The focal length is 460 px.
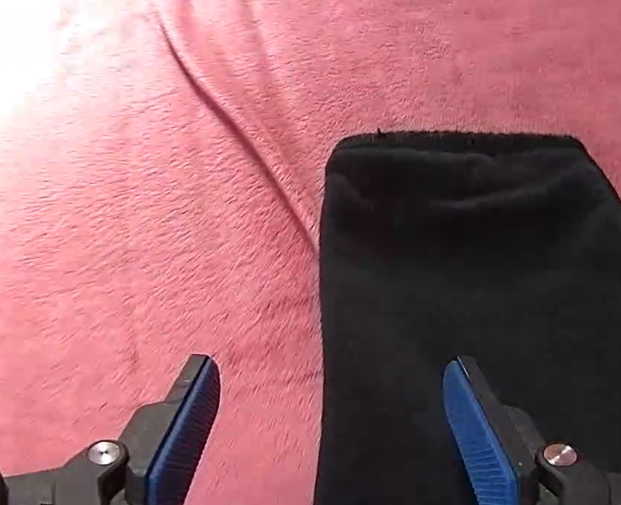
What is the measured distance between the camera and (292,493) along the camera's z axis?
0.15m

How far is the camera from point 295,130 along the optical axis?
0.22 metres

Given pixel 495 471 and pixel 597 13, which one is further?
pixel 597 13

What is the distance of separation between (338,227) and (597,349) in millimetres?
111

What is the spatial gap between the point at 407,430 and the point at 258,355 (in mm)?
65

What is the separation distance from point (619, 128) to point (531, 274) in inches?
4.50

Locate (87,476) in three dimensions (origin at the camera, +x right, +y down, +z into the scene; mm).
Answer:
(-39, 39, 67)

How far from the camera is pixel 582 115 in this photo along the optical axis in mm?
201

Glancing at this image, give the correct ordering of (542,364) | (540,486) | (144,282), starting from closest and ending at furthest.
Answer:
(540,486), (542,364), (144,282)

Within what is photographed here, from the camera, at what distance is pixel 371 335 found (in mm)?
159

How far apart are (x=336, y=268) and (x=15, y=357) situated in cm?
16.6

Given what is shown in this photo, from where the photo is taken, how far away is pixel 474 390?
0.10 metres

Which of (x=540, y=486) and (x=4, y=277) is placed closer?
(x=540, y=486)

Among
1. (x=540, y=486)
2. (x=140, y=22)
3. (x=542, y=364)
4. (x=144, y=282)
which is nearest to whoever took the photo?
(x=540, y=486)

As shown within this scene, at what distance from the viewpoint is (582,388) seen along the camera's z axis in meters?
0.14

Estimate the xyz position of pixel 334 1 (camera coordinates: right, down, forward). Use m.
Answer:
(0.015, -0.159, 0.262)

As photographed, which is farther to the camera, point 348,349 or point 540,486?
point 348,349

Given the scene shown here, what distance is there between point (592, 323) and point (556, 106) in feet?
0.40

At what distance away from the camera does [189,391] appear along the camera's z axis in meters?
0.10

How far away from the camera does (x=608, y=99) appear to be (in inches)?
8.00

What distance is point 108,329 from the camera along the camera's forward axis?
191 mm

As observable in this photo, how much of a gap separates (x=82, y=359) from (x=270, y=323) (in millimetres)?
91

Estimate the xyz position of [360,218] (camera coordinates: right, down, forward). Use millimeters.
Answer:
(20, -13, 179)
